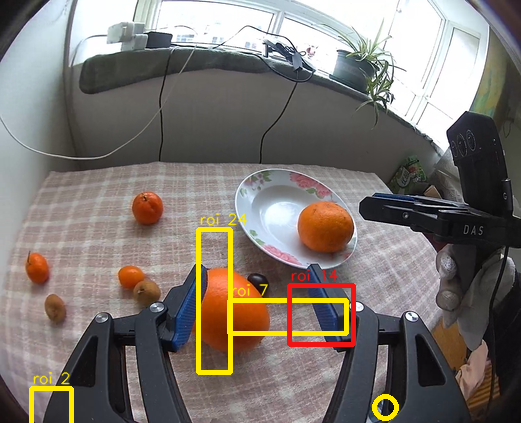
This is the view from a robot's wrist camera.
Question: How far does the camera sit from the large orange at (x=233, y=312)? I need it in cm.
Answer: 13.2 centimetres from the camera.

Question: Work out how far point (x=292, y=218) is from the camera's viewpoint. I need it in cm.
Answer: About 29.0 centimetres from the camera.

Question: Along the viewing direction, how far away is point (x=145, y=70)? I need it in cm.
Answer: 27.0 centimetres or so.

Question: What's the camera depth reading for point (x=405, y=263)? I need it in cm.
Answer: The depth is 29.0 centimetres.

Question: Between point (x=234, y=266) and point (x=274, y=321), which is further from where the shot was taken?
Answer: It's point (x=234, y=266).

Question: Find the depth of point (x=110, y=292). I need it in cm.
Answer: Somewhere near 15.9 centimetres.

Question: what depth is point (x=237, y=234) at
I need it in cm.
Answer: Depth: 25.7 centimetres.

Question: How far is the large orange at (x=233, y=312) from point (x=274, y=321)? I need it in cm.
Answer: That's roughly 7.6 centimetres.

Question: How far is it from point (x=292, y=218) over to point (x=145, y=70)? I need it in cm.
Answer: They're about 39.9 centimetres apart.

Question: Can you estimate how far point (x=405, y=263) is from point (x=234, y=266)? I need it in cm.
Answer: About 31.2 centimetres.

